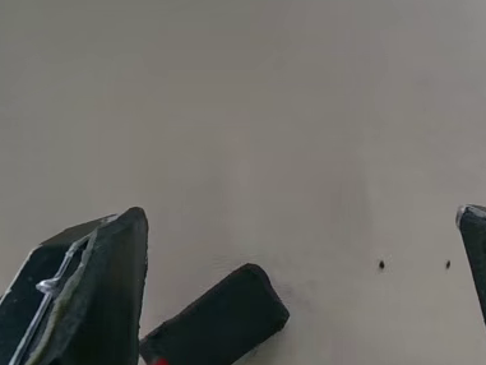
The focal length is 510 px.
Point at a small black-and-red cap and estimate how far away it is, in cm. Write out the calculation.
Location: (214, 328)
Opposite edges: (192, 301), (235, 361)
Span in the image = √((235 − 192)² + (361 − 301)²) = 74 px
Real span ≈ 1.6 cm
Distance from the camera = focal length × real span / span in the image = 510 × 1.6 / 74 = 11.0 cm
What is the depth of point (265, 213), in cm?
12.8
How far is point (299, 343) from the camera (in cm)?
12.1
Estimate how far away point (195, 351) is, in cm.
11.2
